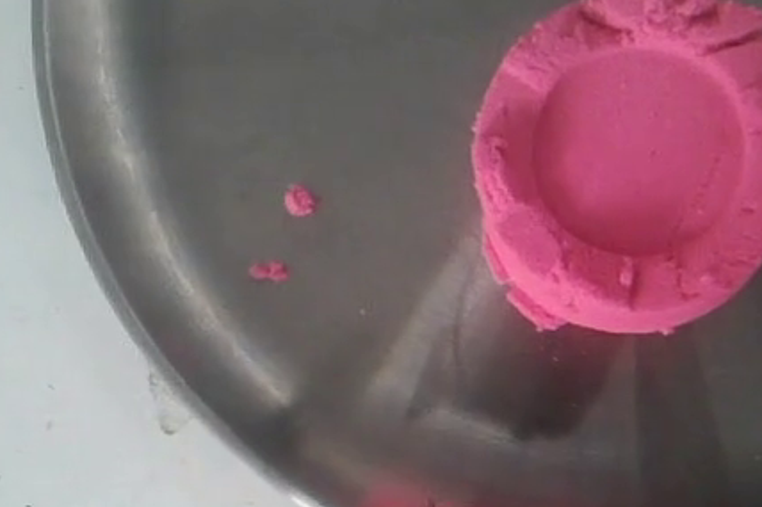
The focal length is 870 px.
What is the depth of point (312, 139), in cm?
20.3
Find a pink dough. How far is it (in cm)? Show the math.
Position in the image: (643, 139)
Endpoints: (563, 8), (713, 307)
Apparent size = √((713 − 563)² + (307 − 8)²) = 335 px
Actual size ≈ 6.3 cm
Distance = focal length × actual size ÷ apparent size = 870 × 6.3 ÷ 335 = 16.4 cm
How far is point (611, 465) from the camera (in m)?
0.19
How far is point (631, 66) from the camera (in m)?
0.16
